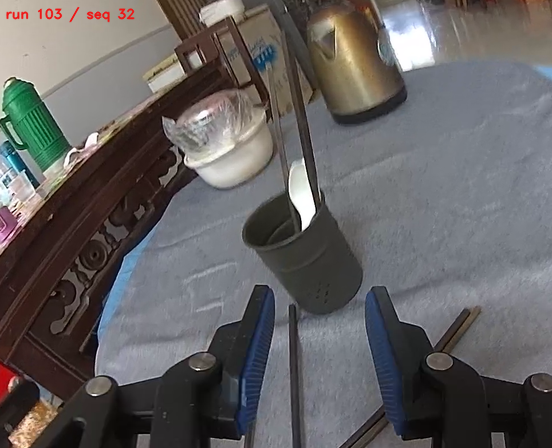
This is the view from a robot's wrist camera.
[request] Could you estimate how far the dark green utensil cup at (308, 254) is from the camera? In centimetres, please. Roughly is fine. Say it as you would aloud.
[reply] twenty-nine centimetres
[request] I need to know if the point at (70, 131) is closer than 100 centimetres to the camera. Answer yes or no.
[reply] no
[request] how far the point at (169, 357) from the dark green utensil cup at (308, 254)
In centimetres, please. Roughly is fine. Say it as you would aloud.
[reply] twenty-three centimetres
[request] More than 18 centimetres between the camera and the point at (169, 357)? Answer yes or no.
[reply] yes
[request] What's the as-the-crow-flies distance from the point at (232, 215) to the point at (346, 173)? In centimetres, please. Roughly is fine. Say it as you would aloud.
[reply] twenty centimetres
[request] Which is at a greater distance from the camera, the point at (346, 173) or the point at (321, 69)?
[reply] the point at (321, 69)
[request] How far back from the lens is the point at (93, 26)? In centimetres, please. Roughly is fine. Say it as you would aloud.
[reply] one hundred seventy-one centimetres
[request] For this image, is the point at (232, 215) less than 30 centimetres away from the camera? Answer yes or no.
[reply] no
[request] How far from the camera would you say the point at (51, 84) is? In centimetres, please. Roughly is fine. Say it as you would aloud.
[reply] one hundred forty-eight centimetres
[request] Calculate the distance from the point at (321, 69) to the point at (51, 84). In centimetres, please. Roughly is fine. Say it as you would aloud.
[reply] one hundred sixty-two centimetres
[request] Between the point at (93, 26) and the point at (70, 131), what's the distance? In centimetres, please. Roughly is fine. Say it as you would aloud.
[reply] seventy-four centimetres
